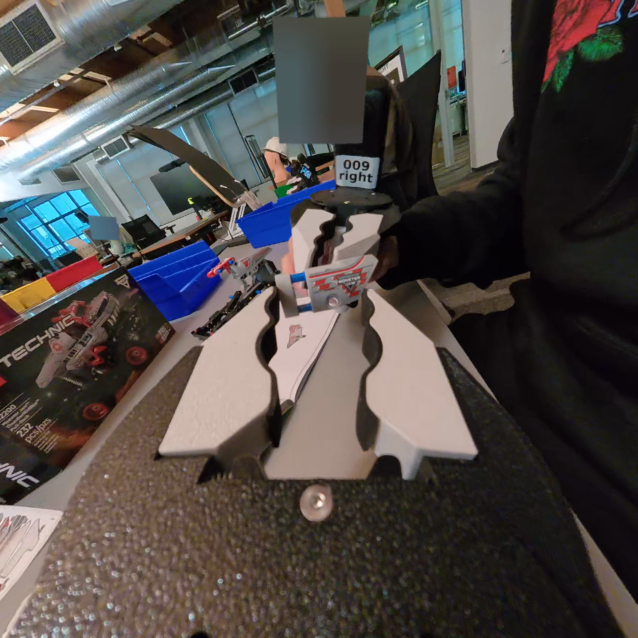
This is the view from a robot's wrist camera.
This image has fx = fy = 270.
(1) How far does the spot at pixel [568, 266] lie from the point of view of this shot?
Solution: 20.3 cm
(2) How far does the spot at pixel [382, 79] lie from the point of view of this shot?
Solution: 19.4 cm
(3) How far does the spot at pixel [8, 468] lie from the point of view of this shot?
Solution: 25.9 cm
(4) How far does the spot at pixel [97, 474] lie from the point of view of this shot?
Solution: 5.8 cm
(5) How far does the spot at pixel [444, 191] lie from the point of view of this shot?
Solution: 328.0 cm
